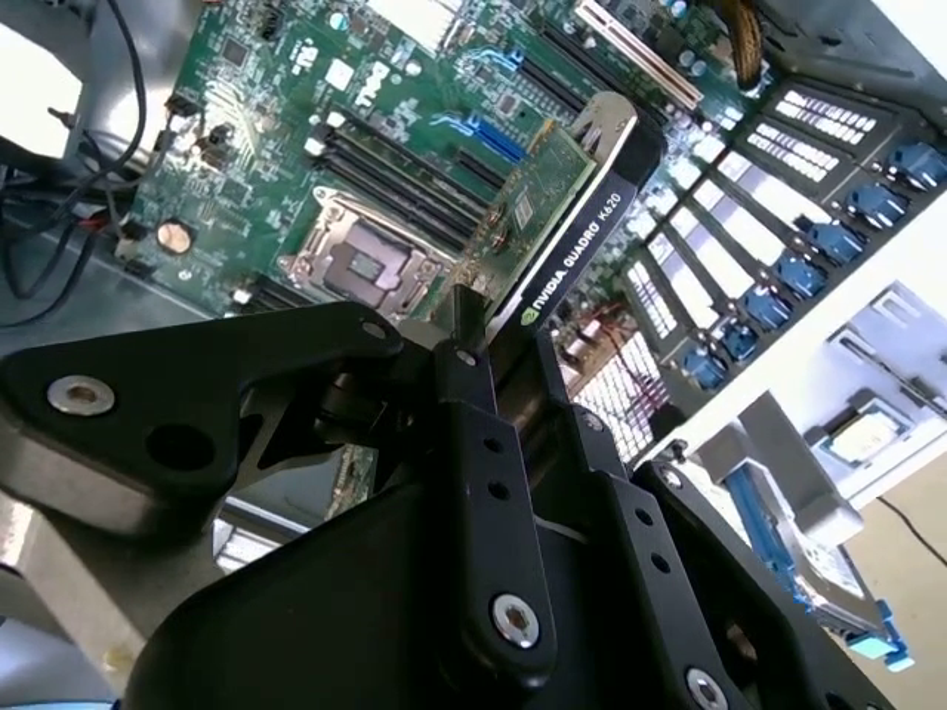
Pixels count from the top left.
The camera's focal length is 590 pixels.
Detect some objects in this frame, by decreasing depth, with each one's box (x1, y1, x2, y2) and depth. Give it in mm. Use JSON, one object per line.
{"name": "black cable", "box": [0, 232, 96, 330], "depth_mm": 346}
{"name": "green motherboard", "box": [118, 0, 756, 315], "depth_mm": 338}
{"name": "black cable", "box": [28, 0, 146, 235], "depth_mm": 300}

